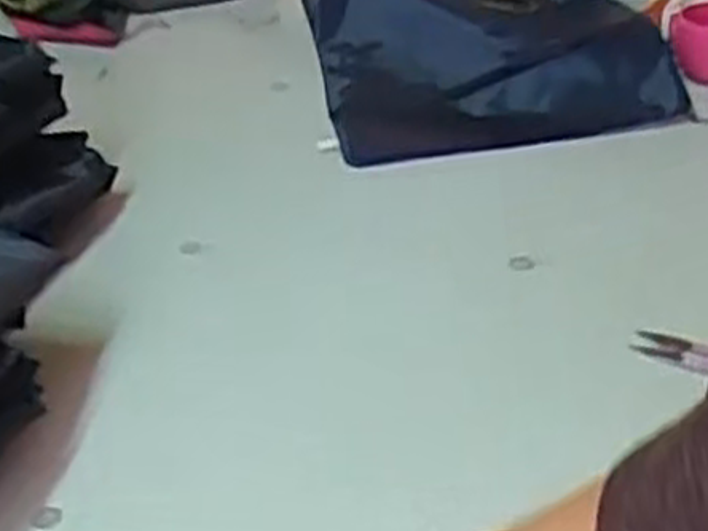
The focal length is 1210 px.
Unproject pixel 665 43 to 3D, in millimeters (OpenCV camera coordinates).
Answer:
(254, -181, 962)

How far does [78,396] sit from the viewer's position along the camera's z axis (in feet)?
2.281

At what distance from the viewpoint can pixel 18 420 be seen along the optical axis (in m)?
0.636

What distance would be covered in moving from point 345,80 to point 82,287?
0.318 metres

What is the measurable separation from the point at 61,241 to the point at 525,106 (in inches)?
14.75

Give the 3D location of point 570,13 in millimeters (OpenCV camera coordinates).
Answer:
(186, -218, 1025)

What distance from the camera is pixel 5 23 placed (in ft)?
3.812

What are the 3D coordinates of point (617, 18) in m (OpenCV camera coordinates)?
(0.220, -0.206, 0.988)

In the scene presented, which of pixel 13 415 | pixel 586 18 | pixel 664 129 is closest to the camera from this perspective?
pixel 13 415

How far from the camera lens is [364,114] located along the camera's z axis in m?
0.936

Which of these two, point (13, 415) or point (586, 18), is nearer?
point (13, 415)

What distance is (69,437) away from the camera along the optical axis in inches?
26.46

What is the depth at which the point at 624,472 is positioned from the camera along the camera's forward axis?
0.925 ft

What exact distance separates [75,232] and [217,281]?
102 mm

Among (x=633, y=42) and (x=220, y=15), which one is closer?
(x=633, y=42)

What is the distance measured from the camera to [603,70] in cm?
96.5

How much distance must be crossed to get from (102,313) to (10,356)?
0.127 m

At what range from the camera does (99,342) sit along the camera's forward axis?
0.751m

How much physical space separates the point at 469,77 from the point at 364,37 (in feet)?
0.349

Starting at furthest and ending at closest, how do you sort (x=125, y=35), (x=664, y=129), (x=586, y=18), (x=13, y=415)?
(x=125, y=35), (x=586, y=18), (x=664, y=129), (x=13, y=415)

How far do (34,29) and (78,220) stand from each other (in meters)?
0.361

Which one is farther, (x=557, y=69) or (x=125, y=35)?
(x=125, y=35)

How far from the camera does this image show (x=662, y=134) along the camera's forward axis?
2.998 ft
